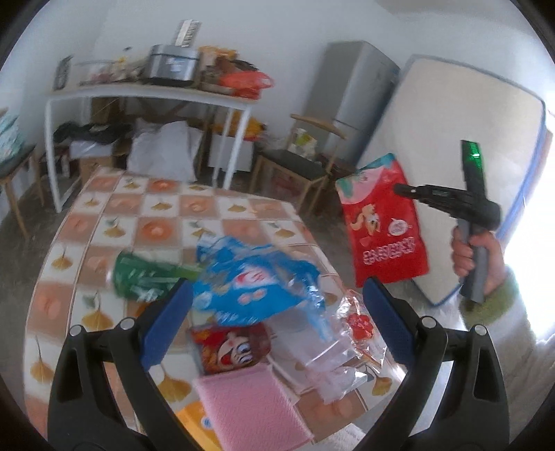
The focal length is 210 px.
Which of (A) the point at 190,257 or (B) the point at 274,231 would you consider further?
(B) the point at 274,231

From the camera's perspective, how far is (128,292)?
8.51 inches

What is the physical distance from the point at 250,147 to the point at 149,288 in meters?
1.73

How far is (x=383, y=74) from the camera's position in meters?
1.56

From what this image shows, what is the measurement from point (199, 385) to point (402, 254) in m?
0.33

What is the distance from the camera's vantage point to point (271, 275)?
207mm

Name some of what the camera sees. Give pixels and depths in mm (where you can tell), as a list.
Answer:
- clear bag (339, 361)
- green wrapper (146, 278): 227 mm
- table (166, 214): 436 mm
- red snack bag (382, 222): 325 mm
- blue wrapper (253, 288): 193 mm

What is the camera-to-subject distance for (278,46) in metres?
1.68

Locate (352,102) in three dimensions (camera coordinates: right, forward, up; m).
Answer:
(0.687, 1.687, 1.102)

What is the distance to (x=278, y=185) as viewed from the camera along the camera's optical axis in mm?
1695

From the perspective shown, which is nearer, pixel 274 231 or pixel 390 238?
pixel 390 238

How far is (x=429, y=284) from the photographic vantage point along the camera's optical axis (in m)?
1.24

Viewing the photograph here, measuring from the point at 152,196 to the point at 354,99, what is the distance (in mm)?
1908

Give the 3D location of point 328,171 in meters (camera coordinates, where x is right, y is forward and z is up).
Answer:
(0.346, 1.430, 0.342)

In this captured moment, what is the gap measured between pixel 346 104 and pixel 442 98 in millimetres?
906

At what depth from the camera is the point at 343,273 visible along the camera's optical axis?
1.22 metres

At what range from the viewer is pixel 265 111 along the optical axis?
213.5 cm

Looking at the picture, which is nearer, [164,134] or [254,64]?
[164,134]
